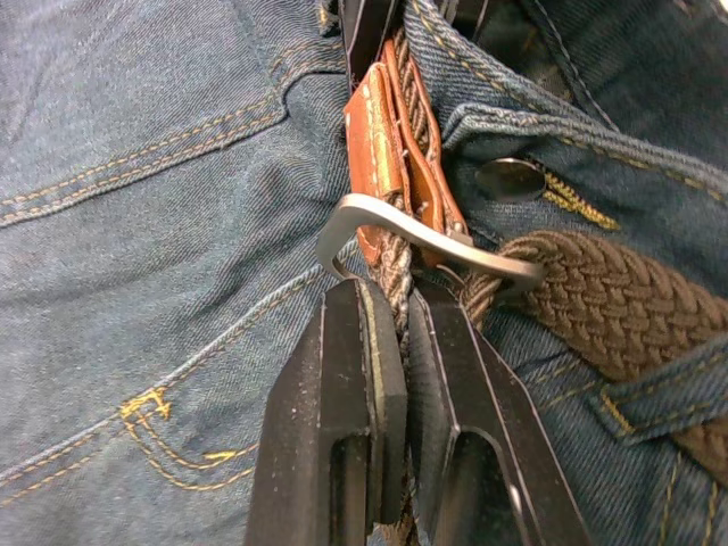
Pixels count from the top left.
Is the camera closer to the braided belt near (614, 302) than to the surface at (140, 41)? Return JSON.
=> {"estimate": true}
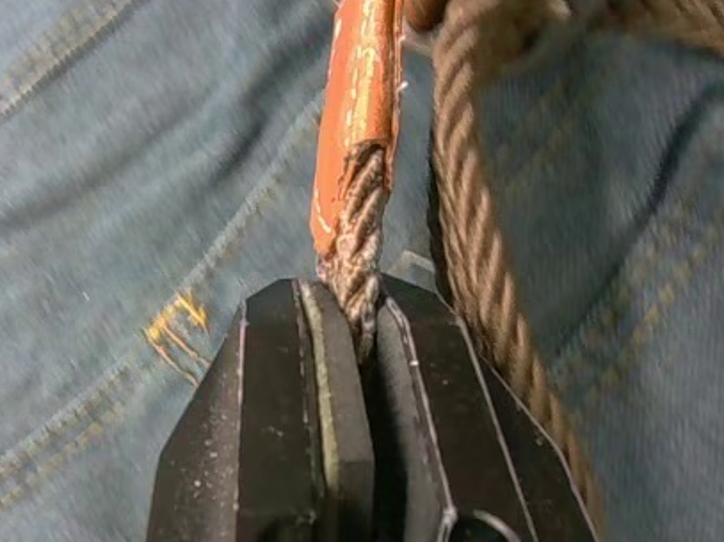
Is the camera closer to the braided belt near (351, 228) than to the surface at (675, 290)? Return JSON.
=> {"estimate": true}
